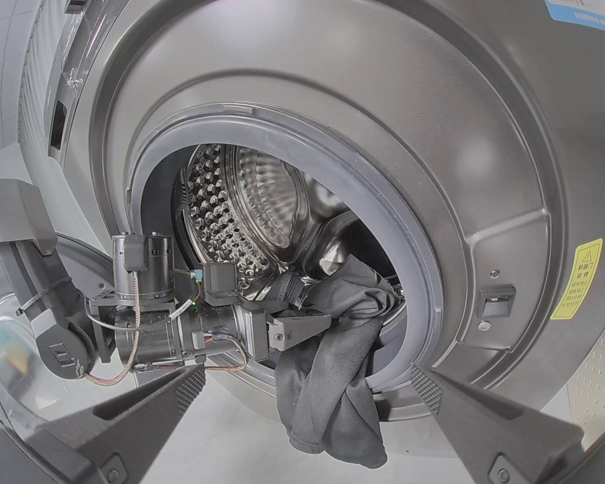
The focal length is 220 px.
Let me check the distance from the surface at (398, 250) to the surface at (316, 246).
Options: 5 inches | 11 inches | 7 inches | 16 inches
16 inches
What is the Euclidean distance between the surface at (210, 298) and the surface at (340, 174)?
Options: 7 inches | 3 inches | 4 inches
7 inches
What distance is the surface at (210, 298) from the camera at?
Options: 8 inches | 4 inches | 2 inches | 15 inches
8 inches
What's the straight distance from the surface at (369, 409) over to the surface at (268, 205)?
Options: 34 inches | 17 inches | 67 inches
17 inches
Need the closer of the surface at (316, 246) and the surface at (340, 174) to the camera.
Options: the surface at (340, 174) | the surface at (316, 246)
the surface at (340, 174)
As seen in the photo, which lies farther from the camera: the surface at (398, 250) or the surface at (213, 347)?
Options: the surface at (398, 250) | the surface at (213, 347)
the surface at (213, 347)
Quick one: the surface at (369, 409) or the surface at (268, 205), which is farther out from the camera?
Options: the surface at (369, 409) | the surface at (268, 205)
the surface at (268, 205)
